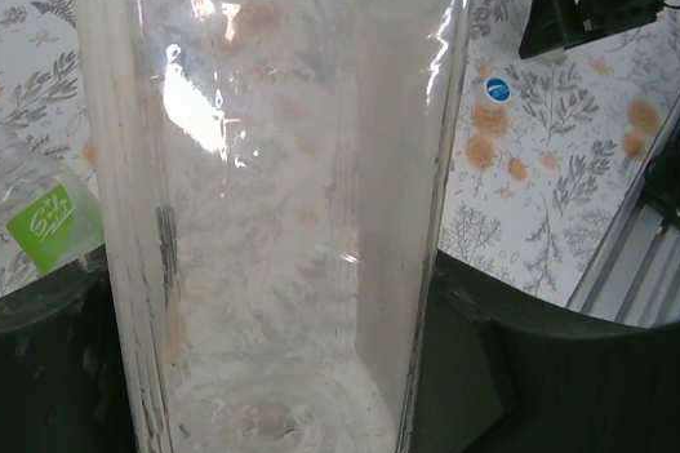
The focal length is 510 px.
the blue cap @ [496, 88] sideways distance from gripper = right 210 millimeters
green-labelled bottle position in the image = [41, 220]
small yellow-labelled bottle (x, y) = not in this picture
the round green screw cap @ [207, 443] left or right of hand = round green screw cap not found
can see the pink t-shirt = N
